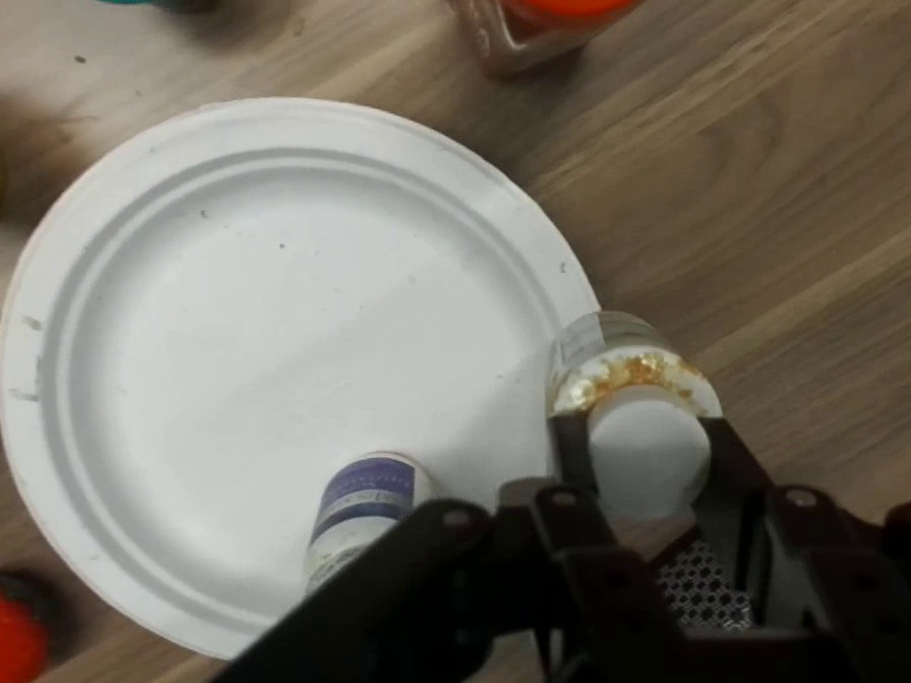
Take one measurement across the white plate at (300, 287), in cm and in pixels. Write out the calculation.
True size ≈ 20.7 cm
Edges: (20, 492), (526, 195)
Apparent size = √((526 - 20)² + (492 - 195)²) = 587 px
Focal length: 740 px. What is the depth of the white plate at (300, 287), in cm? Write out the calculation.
Depth = focal length · true size / apparent size = 740 · 20.7 / 587 = 26.1 cm
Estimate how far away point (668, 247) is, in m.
0.286
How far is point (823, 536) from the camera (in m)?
0.115
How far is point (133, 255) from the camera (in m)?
0.249
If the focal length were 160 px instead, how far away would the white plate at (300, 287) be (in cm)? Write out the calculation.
Depth = focal length · true size / apparent size = 160 · 20.7 / 587 = 5.6 cm
